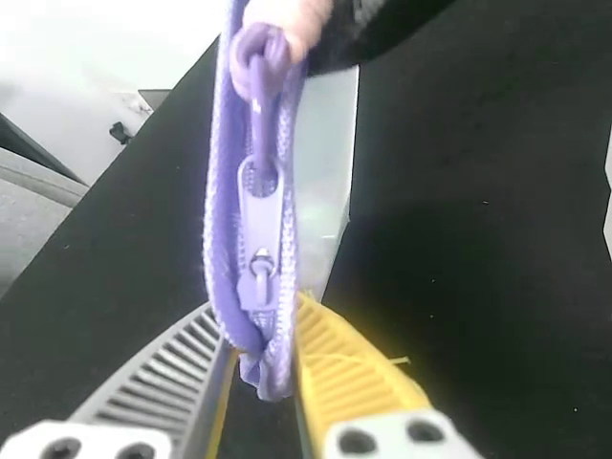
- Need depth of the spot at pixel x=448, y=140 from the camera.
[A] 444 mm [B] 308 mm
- [B] 308 mm
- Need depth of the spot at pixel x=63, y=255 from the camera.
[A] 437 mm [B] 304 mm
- [A] 437 mm
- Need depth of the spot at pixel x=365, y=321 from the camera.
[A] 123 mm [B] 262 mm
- [B] 262 mm
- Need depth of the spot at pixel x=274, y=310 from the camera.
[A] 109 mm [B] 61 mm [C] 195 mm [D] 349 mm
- [A] 109 mm
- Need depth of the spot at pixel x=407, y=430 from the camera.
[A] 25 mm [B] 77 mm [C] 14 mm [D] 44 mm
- [B] 77 mm
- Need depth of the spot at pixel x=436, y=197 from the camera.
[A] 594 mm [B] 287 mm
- [B] 287 mm
